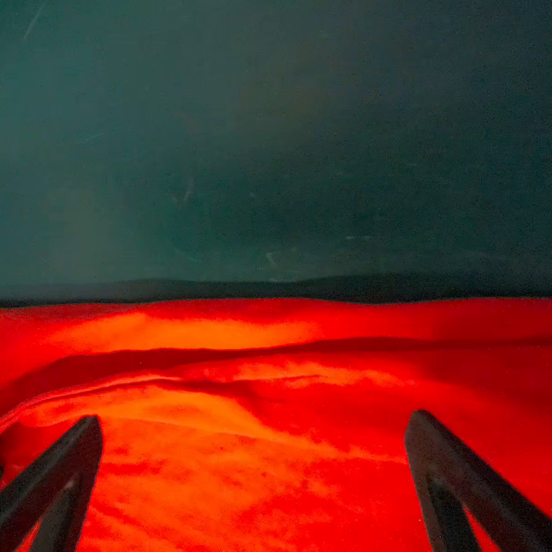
end effector approach distance the cloth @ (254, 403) ... 4 cm.
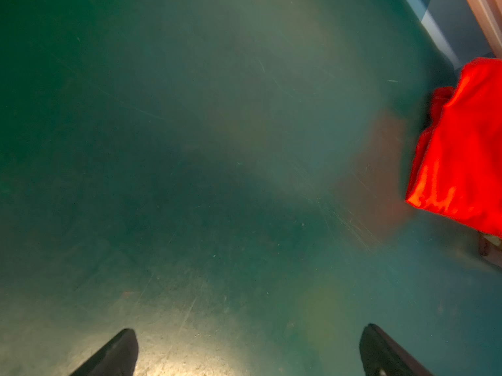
end effector approach distance the cloth @ (488, 175) ... 19 cm.
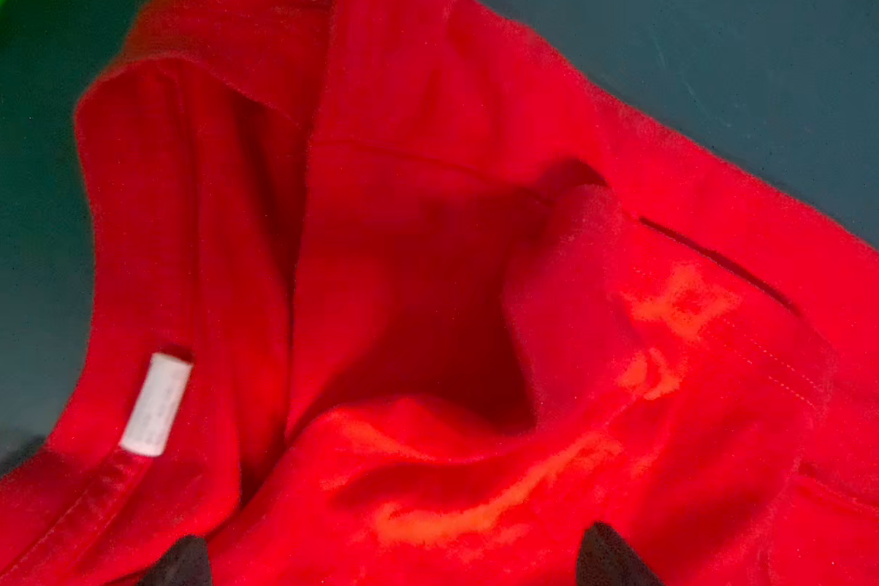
end effector approach distance the cloth @ (514, 329) ... 6 cm.
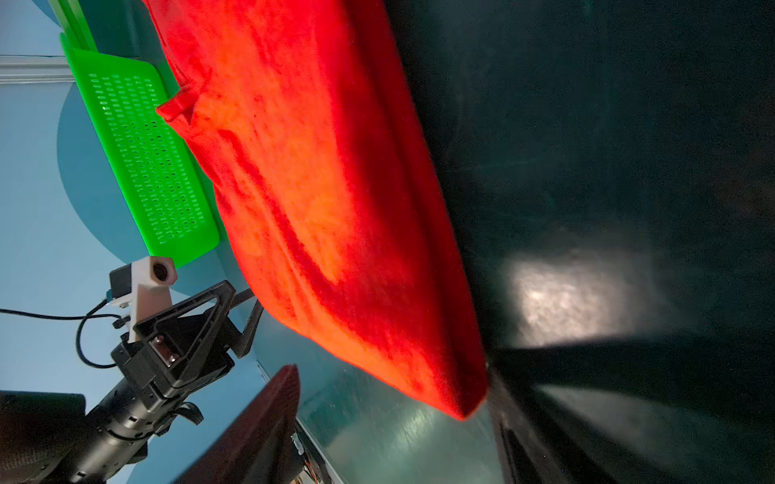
end effector approach distance the cloth @ (292, 113) ... 4 cm.
